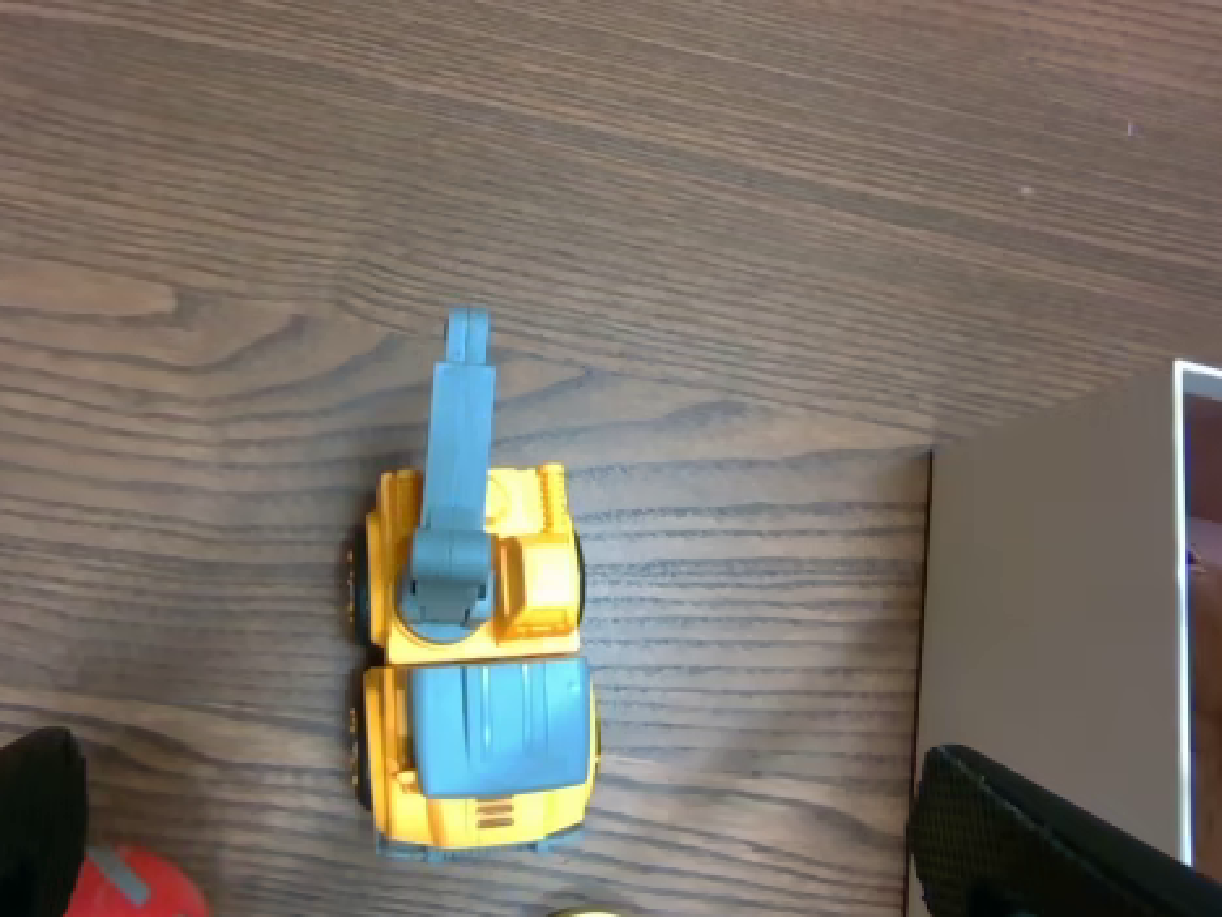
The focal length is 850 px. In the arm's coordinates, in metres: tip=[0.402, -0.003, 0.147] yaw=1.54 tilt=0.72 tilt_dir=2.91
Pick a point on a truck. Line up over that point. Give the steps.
Truck: pixel (460, 628)
Where the gripper would land: (425, 733)
Gap right in the image: about 0.008 m
Gap up in the image: about 0.023 m
Image right, in the arm's axes = (cos(yaw), sin(yaw)) = (cos(1.54), sin(1.54)) = (0.031, 1.000)
Image up, in the arm's axes = (-sin(yaw), cos(yaw)) = (-1.000, 0.031)
Move = gap right * image right + gap up * image up = 0.008 * (0.031, 1.000) + 0.023 * (-1.000, 0.031) = (-0.023, 0.009) m
Goal = tip + move = (0.402, -0.003) + (-0.023, 0.009) = (0.379, 0.006) m
Distance to move = sqrt((-0.023)^2 + 0.009^2) = 0.025 m
Lined up already (within 0.02 m)? 0.025 >= 0.02, so no
